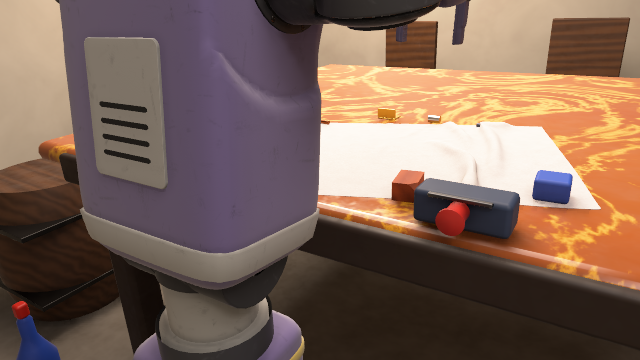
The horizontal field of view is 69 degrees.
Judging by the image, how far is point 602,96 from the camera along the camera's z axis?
52.28 inches

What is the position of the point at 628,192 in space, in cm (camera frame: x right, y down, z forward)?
(47.4, 1.9, 71.7)

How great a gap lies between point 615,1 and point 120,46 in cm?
340.7

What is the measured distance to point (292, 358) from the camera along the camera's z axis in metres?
0.50

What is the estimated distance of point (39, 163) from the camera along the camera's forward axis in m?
1.75

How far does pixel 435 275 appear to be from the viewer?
0.62 m

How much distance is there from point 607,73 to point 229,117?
3.08 metres

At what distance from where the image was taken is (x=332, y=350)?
147.0 cm

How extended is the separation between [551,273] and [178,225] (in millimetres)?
428

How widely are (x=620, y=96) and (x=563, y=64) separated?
5.794ft

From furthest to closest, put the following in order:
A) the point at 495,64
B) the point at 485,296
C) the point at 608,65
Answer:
the point at 495,64 → the point at 608,65 → the point at 485,296

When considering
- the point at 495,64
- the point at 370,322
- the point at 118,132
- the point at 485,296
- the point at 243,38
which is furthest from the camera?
the point at 495,64

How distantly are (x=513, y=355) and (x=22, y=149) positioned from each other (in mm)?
2648

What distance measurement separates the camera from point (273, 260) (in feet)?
1.31

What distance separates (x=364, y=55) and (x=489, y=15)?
1.05m

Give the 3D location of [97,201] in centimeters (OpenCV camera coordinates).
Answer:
(-19.6, 1.9, 41.2)

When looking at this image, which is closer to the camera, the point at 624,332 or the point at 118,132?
the point at 118,132

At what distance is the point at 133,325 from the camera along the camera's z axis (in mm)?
1325

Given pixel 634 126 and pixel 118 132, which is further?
pixel 634 126

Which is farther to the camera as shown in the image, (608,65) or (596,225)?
(608,65)

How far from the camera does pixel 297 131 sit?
39.4 cm

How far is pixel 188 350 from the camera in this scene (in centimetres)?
44.2

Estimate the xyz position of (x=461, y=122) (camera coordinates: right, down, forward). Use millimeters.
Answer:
(343, -140, 1132)
